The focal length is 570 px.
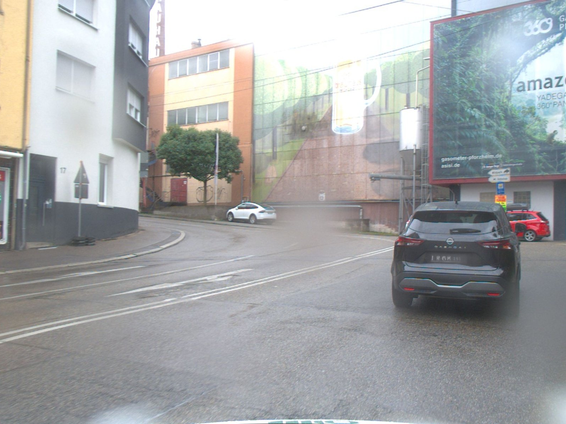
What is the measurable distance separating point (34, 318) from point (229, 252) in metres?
11.0

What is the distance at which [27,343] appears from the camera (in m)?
6.41

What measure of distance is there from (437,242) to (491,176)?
2494 centimetres

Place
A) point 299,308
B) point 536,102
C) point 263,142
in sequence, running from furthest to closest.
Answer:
point 263,142 > point 536,102 > point 299,308

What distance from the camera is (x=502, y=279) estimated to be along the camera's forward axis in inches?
295

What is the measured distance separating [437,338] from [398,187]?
132 feet

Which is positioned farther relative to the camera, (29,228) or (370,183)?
(370,183)

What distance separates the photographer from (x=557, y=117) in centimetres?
3217

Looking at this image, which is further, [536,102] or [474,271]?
[536,102]

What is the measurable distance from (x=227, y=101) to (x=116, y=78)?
114 ft

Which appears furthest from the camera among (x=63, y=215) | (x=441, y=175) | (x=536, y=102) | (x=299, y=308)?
(x=441, y=175)

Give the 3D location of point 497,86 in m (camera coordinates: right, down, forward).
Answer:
(12.85, -7.17, 34.18)

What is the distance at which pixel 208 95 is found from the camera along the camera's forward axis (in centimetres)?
5984

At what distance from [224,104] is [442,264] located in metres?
52.5

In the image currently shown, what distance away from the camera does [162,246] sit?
72.3ft

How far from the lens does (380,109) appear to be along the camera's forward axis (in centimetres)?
4823

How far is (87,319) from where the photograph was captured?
25.5ft

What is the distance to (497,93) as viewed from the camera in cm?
3416

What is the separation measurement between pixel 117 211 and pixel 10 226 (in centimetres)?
593

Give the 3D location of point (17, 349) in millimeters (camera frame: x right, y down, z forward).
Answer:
(-2911, 1432, 6264)

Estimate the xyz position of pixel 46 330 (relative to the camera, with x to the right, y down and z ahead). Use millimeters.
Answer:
(-2915, 1396, 7047)

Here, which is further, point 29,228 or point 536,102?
point 536,102

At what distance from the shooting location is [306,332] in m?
7.04
